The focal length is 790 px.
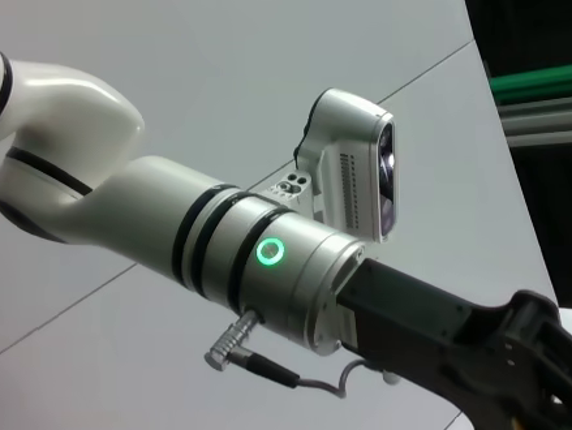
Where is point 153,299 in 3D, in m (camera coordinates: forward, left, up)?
(0.679, 0.113, -0.072)

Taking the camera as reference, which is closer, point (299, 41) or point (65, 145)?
point (65, 145)

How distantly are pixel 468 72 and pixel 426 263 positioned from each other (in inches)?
9.50

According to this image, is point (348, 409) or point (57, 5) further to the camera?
point (348, 409)

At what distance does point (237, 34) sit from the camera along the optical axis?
0.725 m

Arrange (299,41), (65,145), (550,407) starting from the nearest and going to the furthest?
(550,407) → (65,145) → (299,41)

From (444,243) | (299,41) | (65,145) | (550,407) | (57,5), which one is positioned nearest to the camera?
(550,407)

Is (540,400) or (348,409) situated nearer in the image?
(540,400)

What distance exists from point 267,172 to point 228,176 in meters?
0.046

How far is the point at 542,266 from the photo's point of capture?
3.568 feet

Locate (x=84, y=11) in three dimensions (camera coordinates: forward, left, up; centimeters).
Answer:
(62.9, 15.7, 15.9)

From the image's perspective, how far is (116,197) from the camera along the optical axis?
0.418 metres

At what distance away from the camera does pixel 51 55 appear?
613 mm

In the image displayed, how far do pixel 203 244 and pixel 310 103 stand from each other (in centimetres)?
41.5

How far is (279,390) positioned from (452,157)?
36.0cm

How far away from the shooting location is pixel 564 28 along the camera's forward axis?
2083 millimetres

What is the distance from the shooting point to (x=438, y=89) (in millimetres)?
921

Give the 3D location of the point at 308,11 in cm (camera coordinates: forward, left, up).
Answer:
(78.0, -2.2, 20.0)

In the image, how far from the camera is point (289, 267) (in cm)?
38.0

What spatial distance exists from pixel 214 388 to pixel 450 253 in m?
0.362

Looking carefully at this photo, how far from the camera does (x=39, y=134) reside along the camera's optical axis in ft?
1.403

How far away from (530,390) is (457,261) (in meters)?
0.622

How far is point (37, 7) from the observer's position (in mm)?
604
